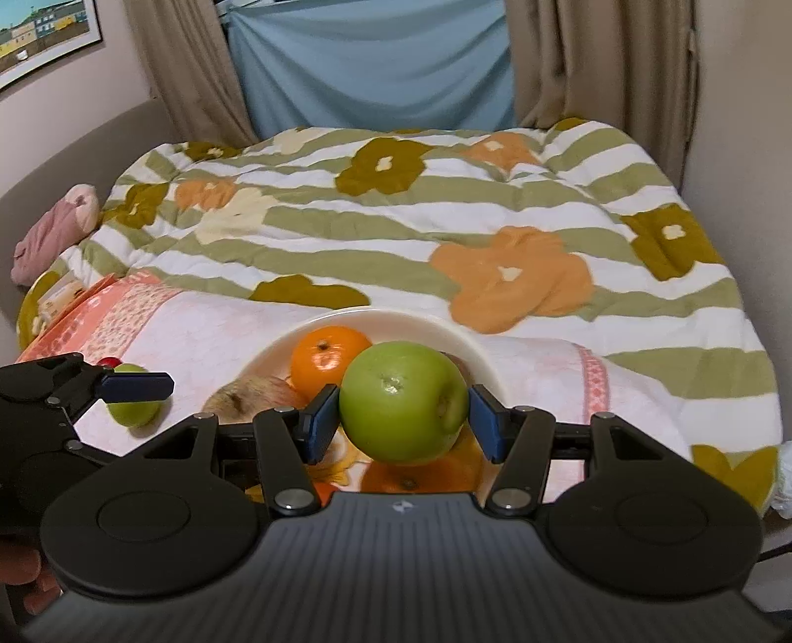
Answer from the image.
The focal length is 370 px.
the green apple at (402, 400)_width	4.5 centimetres
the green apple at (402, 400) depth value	11.7 centimetres
